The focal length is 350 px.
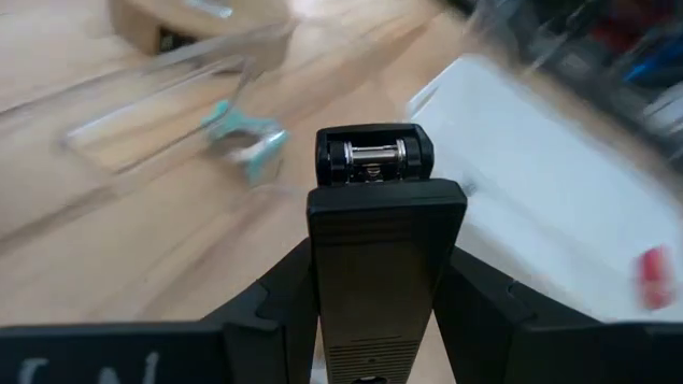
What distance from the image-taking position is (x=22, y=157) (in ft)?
0.63

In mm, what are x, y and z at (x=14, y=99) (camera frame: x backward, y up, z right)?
(-212, 56, -199)

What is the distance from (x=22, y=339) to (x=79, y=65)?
0.919ft

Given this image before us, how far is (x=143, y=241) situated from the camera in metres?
0.19

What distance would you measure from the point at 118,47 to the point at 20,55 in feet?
0.19

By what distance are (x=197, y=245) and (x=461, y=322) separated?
16.5 centimetres

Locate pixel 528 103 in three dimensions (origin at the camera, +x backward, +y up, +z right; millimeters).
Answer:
(-277, 71, 150)

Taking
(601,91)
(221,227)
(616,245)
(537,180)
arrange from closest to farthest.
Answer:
(221,227) → (616,245) → (537,180) → (601,91)

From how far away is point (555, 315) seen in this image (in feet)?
0.20

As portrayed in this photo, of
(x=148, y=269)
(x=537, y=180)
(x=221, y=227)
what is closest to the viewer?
(x=148, y=269)

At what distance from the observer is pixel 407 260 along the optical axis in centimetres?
7.9

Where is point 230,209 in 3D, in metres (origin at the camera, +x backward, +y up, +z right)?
(-0.223, -0.011, -0.071)

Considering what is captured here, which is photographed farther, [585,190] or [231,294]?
[585,190]

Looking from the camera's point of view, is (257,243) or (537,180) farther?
(537,180)

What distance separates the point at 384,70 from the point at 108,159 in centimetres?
29.6

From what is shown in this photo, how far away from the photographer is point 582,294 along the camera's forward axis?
26.2cm

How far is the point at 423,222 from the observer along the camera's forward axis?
0.07 m

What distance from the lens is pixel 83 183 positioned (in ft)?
0.65

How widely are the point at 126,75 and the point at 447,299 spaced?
275 millimetres

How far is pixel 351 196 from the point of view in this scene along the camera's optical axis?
71 mm

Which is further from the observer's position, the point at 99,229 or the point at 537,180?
the point at 537,180

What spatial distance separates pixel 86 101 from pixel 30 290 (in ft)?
0.42

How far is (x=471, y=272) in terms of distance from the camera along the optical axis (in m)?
0.08
